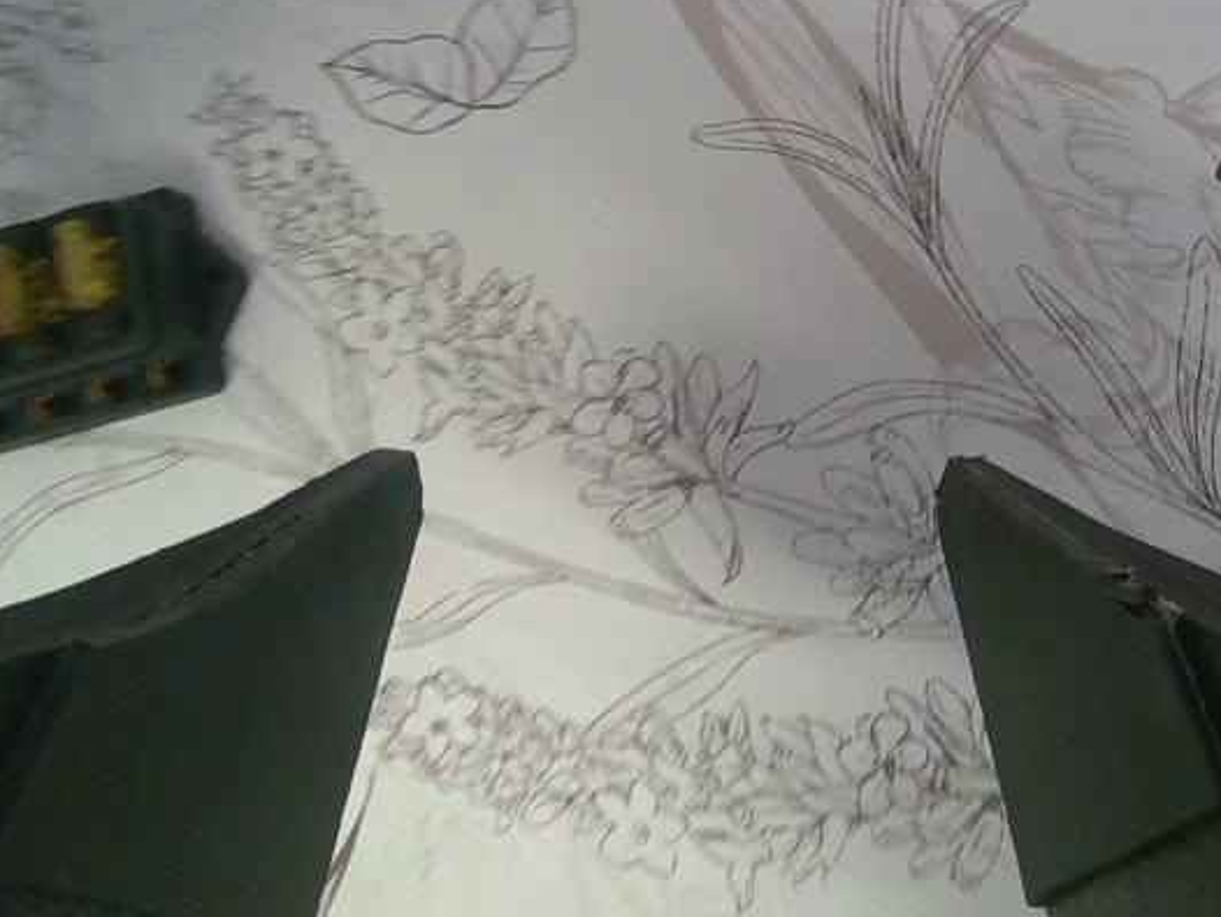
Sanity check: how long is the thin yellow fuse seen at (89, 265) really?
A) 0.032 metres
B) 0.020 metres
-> B) 0.020 metres
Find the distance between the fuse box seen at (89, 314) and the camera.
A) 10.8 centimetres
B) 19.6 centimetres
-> B) 19.6 centimetres
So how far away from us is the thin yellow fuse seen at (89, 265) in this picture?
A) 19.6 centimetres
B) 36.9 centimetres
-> A) 19.6 centimetres
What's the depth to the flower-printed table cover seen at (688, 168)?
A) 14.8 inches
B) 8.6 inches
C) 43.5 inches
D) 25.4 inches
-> B) 8.6 inches
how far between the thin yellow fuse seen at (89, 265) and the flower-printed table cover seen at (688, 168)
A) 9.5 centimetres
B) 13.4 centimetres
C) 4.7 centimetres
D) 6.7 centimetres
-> B) 13.4 centimetres
